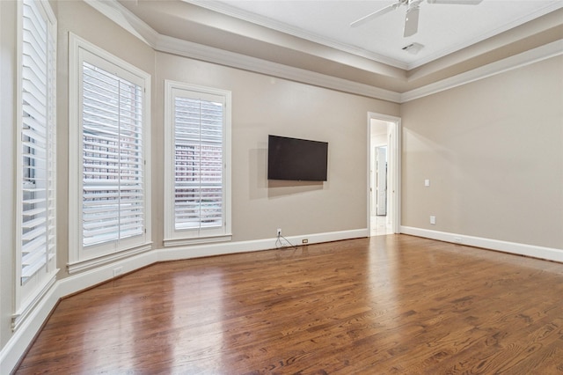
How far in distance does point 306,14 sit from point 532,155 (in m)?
3.81

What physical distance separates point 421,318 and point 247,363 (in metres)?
1.42

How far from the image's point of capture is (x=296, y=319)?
217 centimetres

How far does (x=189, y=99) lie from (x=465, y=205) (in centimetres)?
485

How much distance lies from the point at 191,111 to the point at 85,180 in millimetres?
1606

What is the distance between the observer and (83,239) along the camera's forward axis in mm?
2740

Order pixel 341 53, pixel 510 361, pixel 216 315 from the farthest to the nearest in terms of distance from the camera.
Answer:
pixel 341 53 → pixel 216 315 → pixel 510 361

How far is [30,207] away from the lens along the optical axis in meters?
2.05

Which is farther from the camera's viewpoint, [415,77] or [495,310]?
[415,77]

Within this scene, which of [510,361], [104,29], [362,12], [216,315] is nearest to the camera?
[510,361]

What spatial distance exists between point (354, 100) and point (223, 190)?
3.14 m

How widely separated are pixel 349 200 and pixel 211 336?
13.0 ft

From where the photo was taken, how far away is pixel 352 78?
507 cm

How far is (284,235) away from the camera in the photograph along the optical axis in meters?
4.60

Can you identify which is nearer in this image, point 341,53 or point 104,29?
point 104,29

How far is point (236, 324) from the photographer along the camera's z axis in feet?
6.86

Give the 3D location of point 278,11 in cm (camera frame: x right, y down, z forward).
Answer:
(-4, -221, 348)

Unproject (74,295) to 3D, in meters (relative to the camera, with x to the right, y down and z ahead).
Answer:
(-1.95, 1.02, 2.61)

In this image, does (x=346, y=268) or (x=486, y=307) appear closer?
(x=486, y=307)

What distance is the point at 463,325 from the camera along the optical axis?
6.84 feet

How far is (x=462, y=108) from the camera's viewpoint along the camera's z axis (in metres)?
4.93

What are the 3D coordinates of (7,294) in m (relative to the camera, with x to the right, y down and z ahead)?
(-1.55, 0.60, 1.57)

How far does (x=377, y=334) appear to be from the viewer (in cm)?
194
